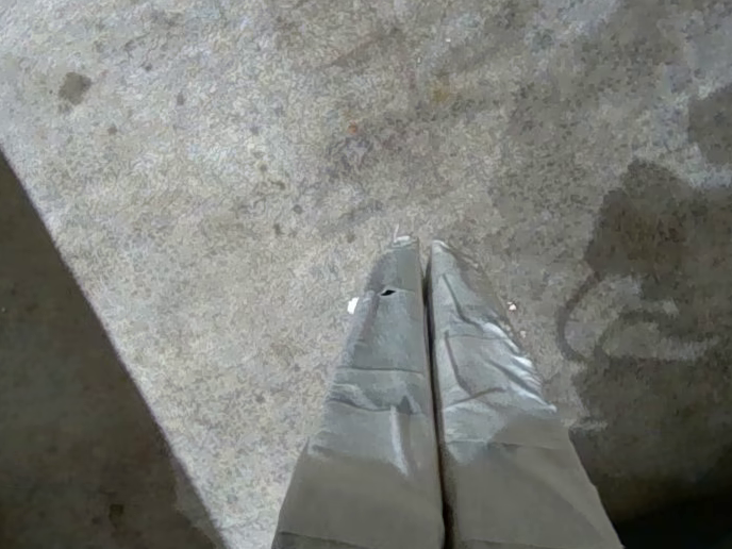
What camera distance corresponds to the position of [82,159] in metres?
0.49

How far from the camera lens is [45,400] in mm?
524

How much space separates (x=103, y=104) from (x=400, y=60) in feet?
0.68

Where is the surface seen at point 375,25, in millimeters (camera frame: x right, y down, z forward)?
(6, -166, 465)

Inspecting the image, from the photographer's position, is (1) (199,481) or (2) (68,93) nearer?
(2) (68,93)

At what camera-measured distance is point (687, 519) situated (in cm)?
49.6

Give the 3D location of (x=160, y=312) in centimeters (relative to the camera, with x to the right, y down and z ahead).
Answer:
(-15.3, 2.9, 50.8)

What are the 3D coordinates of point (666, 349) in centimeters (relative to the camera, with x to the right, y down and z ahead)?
(21.9, 5.5, 50.4)

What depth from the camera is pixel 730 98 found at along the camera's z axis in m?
0.47

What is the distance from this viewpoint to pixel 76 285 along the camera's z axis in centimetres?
50.6

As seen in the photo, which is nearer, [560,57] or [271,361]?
[560,57]

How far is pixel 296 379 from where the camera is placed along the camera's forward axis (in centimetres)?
51.6

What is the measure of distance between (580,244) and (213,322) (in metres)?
0.27

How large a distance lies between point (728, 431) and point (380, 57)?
37.5 cm

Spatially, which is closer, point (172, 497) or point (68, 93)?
point (68, 93)

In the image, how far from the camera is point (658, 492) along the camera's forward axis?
52.7cm

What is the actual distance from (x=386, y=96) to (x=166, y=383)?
267 millimetres

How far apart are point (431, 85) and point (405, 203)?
0.267 feet

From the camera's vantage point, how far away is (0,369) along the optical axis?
0.52 m

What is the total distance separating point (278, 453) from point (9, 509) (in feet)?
0.74

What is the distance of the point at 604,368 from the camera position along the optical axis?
508 millimetres
